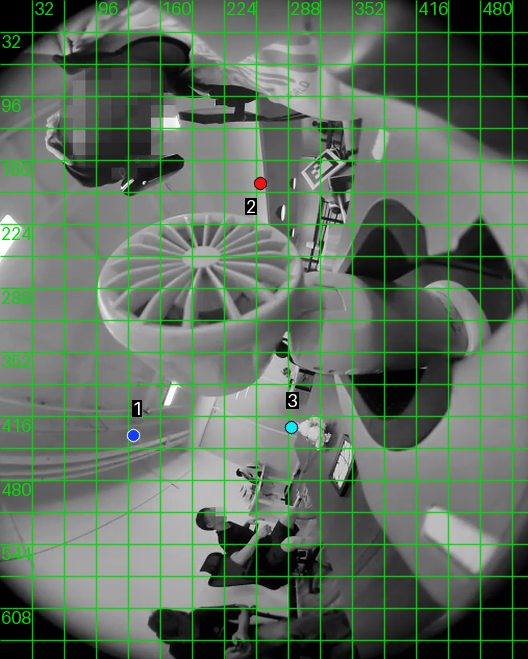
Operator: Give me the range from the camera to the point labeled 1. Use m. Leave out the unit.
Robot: 2.30
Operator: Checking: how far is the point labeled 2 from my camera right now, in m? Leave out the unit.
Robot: 2.56
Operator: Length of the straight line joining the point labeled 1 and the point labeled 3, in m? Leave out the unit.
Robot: 3.40
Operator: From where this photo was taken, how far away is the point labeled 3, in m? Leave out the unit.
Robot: 3.20
